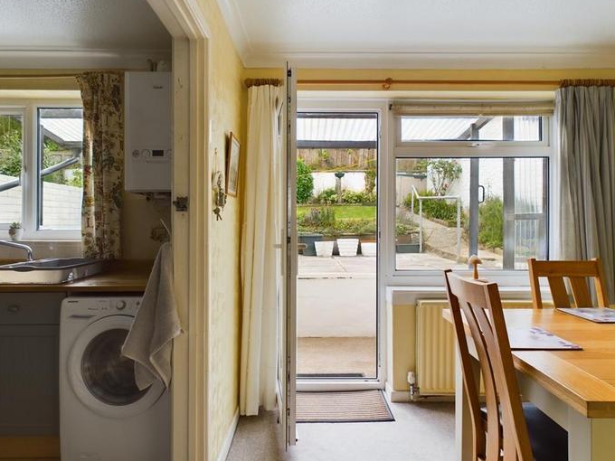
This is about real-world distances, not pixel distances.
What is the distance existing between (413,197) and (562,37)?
4.61 ft

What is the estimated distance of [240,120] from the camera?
285cm

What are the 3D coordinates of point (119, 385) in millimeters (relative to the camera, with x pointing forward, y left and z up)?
(2154, 943, -771)

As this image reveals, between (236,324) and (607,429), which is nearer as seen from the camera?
(607,429)

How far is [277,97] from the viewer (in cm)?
283

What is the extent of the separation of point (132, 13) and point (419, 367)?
2.82 metres

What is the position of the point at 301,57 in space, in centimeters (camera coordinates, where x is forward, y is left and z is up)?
(290, 4, 122)

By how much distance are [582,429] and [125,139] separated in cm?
238

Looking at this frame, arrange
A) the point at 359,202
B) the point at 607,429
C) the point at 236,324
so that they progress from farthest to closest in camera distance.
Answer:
the point at 359,202
the point at 236,324
the point at 607,429

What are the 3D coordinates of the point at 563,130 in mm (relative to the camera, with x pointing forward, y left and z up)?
(2844, -1738, 684)

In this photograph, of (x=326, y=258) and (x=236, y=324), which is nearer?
(x=236, y=324)

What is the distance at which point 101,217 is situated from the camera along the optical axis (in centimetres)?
272

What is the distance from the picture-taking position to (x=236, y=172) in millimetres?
2605

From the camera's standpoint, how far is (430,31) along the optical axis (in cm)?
256

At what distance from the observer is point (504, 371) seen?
140 centimetres

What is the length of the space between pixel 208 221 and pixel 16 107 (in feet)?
7.14

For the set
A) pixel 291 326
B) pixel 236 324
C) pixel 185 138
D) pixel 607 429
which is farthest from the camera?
pixel 236 324

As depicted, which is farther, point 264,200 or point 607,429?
point 264,200

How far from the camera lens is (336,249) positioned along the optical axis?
449 centimetres

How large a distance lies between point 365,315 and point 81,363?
3.24 meters

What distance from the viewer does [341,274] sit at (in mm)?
4931

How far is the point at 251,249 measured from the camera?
278 cm

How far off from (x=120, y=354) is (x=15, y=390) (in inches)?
25.0
